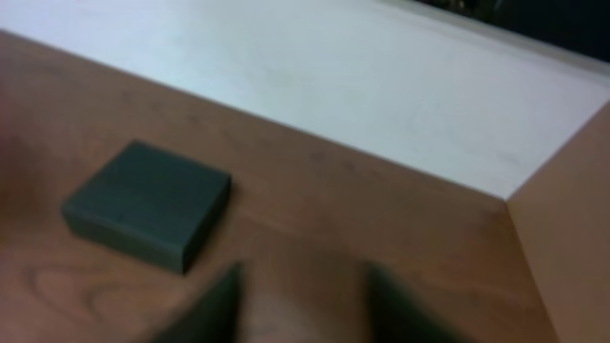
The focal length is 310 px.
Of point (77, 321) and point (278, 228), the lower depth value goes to point (77, 321).
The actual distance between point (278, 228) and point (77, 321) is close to thirty-four centimetres.
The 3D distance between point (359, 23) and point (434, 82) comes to twenty-one centimetres.
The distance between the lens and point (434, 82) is seventy centimetres.
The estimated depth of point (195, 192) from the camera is fifty-three centimetres.
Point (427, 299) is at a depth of fifty-eight centimetres.
